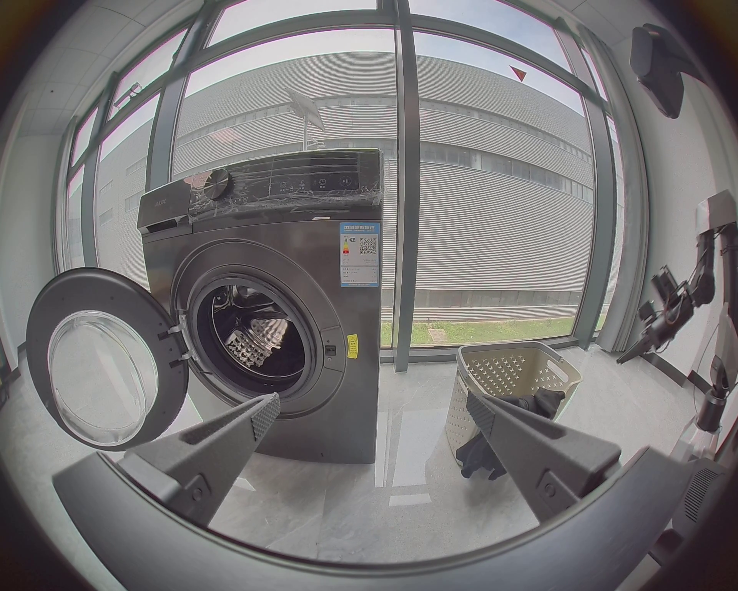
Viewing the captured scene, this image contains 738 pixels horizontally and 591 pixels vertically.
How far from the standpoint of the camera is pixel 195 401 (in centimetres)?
46.0

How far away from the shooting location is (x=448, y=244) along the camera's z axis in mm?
958

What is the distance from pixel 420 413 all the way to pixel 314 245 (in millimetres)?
779

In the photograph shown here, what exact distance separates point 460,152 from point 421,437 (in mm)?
1279

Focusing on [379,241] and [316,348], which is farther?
[316,348]

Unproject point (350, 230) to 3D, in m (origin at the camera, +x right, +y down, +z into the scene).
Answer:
(-0.029, -0.107, 0.320)

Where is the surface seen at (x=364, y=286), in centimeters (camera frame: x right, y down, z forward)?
(-0.7, -1.5, 35.1)

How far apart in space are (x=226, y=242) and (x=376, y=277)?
293 millimetres

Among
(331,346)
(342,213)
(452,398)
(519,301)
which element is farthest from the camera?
(519,301)

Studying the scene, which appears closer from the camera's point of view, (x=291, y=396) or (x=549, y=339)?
(x=291, y=396)

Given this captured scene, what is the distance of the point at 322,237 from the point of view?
0.323 meters

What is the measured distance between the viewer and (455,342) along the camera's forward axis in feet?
3.743

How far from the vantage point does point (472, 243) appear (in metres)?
0.952

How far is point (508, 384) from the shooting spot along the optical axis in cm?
64.7

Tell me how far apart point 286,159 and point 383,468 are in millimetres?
848

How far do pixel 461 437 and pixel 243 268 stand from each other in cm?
73.2

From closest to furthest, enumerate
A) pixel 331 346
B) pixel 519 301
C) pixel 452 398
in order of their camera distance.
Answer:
1. pixel 331 346
2. pixel 452 398
3. pixel 519 301

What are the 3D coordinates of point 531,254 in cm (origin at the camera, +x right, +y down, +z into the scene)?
(96.3, -24.0, 97.0)

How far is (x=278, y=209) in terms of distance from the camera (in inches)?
11.86

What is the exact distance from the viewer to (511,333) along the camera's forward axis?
1.137 m

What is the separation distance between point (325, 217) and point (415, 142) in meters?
0.692

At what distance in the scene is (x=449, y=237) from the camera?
94.5cm

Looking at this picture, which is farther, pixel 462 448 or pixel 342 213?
pixel 462 448
